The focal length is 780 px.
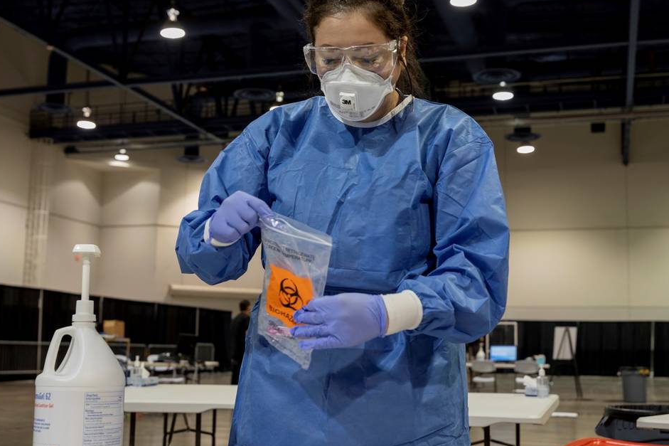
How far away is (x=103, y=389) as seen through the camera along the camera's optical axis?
1148 millimetres

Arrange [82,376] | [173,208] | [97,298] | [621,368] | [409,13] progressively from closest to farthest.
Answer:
1. [82,376]
2. [409,13]
3. [621,368]
4. [97,298]
5. [173,208]

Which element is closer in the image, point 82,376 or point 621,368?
point 82,376

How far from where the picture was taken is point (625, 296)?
1939 cm

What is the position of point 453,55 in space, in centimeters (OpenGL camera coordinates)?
(206, 290, -1344)

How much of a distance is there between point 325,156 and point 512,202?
19.8 metres

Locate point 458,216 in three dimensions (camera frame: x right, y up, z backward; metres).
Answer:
(0.21, 0.01, -1.33)

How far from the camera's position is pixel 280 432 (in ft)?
4.30

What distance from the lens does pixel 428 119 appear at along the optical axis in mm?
1467

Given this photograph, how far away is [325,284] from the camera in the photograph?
132cm

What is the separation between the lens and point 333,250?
1344 mm

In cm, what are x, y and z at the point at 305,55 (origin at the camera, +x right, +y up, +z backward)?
(-6, 33, -152)

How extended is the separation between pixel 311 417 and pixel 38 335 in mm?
16597

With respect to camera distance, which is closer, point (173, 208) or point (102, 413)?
point (102, 413)

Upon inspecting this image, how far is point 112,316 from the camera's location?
18285 mm

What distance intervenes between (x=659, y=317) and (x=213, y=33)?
1252cm

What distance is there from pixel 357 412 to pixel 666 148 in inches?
807

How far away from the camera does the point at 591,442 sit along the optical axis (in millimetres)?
3612

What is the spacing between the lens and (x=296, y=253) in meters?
1.26

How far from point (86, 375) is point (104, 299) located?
699 inches

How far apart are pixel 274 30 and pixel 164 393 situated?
44.9ft

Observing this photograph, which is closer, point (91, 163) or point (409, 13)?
point (409, 13)

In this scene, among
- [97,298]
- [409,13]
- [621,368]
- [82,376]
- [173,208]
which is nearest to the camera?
[82,376]
